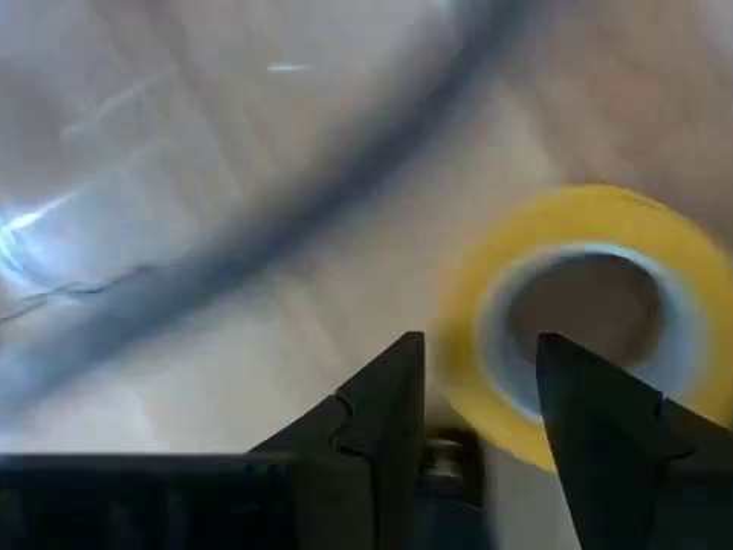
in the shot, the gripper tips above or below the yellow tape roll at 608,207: below
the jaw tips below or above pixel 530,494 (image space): above
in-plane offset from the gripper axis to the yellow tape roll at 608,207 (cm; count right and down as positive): (3.0, -3.1)
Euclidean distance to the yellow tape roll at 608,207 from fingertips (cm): 4.8
